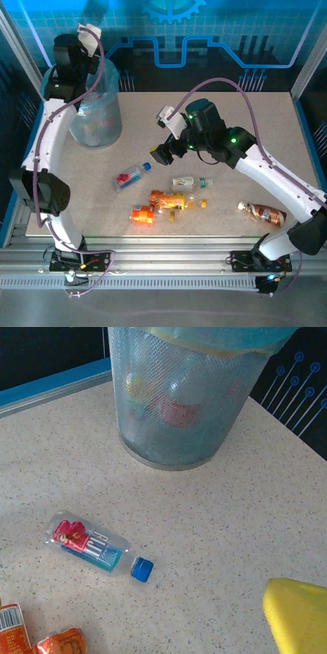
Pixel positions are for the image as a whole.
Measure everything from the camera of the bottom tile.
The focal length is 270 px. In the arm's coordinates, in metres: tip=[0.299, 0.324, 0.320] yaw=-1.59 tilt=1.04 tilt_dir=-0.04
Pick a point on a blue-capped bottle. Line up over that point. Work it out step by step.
Blue-capped bottle: at (92, 548)
Where the gripper would land: (120, 646)
Offset right in the picture ≈ -0.039 m
Offset up in the picture ≈ 0.115 m
Picture right, in the arm's axes = (cos(yaw), sin(yaw)) = (cos(-1.59), sin(-1.59)) = (-0.019, -1.000)
Picture up, in the arm's axes = (-sin(yaw), cos(yaw)) = (1.000, -0.019)
Move = offset right × picture right + offset up × picture up = -0.039 × (-0.019, -1.000) + 0.115 × (1.000, -0.019) = (0.116, 0.037) m
Target = tip + move = (0.299, 0.324) + (0.116, 0.037) = (0.415, 0.361) m
Length of the move = √(0.116² + 0.037²) = 0.122 m
Already lined up (within 0.02 m)? 0.122 ≥ 0.02, so no
